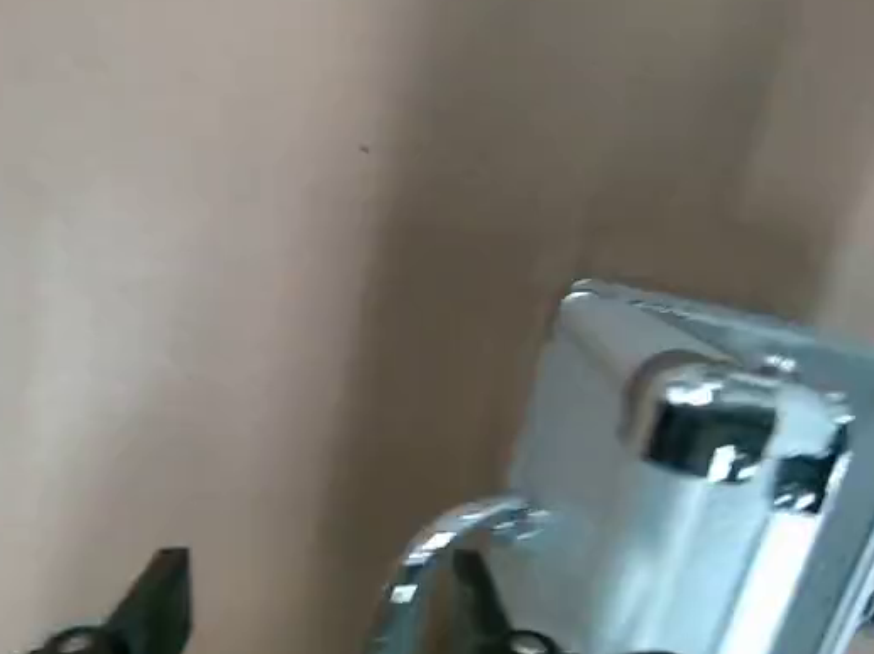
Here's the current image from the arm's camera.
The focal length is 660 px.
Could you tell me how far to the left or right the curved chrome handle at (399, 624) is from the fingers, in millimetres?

right by 21 mm

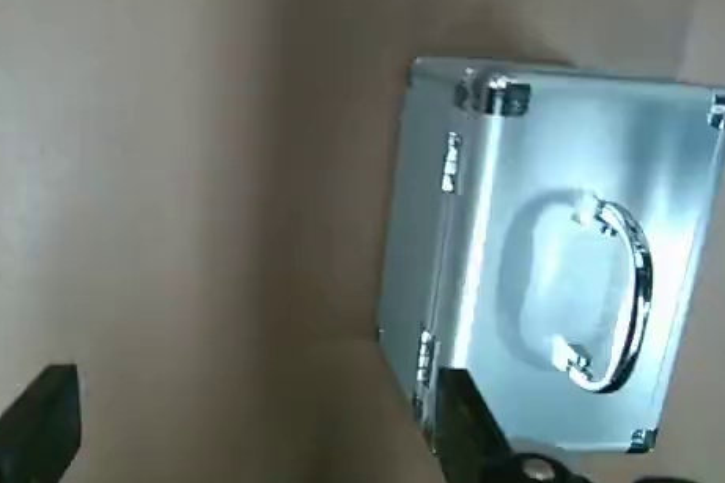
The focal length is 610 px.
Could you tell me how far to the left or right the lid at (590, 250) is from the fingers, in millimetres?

right by 183 mm

